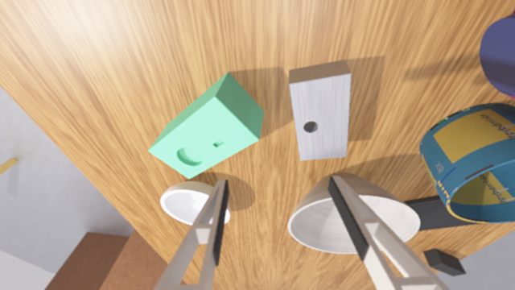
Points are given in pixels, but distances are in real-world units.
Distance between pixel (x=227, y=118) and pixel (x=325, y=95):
0.071 m
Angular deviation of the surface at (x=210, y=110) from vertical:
90 degrees
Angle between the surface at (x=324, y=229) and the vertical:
32 degrees
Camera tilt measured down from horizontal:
47 degrees
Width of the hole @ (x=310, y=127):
0.012 m
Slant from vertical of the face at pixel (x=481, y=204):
2 degrees
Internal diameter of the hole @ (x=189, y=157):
0.023 m
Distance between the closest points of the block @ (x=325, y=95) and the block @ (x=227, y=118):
0.027 m
